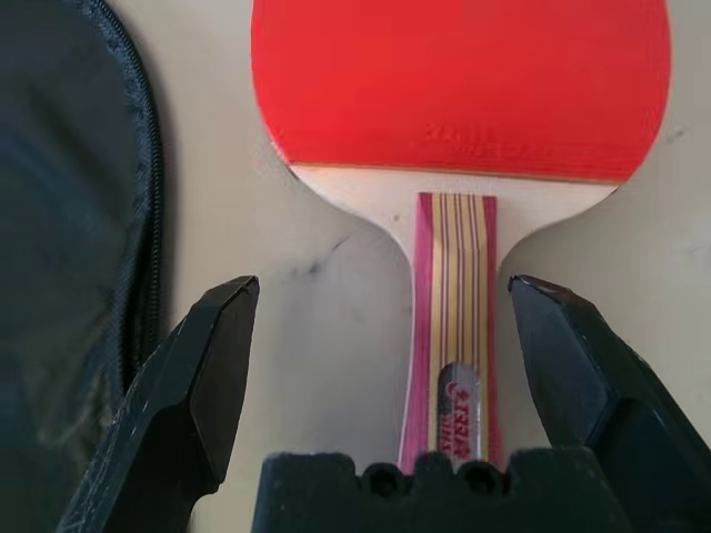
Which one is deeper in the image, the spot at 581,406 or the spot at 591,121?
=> spot at 591,121
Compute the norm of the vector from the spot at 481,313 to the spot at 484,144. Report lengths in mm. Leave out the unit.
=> 58
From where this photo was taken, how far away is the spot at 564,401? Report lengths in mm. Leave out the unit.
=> 93
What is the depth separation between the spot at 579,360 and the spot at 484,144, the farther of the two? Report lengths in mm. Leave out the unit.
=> 54
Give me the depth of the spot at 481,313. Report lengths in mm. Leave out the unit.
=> 120
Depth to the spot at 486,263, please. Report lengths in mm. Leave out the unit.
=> 125
